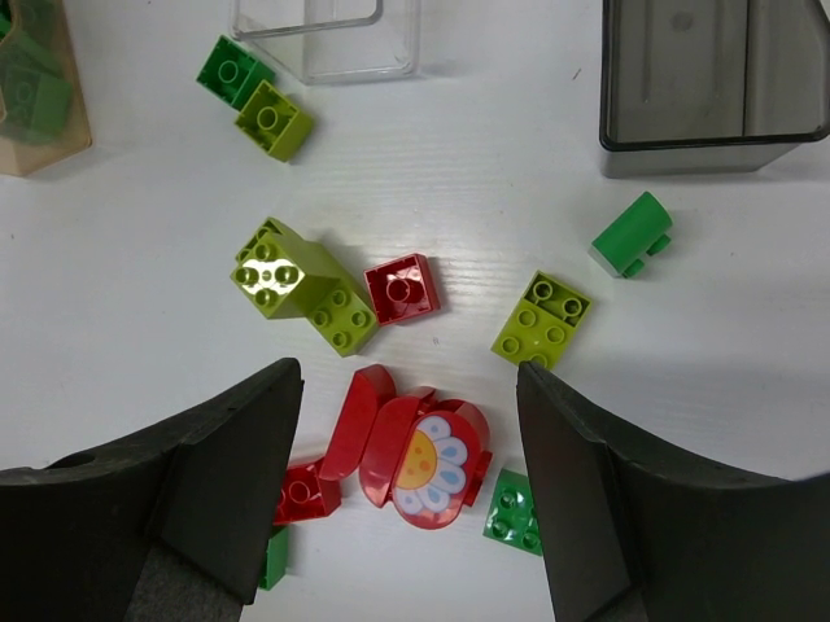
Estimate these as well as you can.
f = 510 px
Operator: Camera view: the green brick @ (272, 122) left or right of the gripper?
Robot: left
Operator: what is distance of the green brick @ (272, 122) to the camera
Give it in inches.
Robot: 11.8 in
Operator: How far forward must the end effector still travel before its fingertips draw even with the flower? Give it in inches.
Robot: 0.8 in
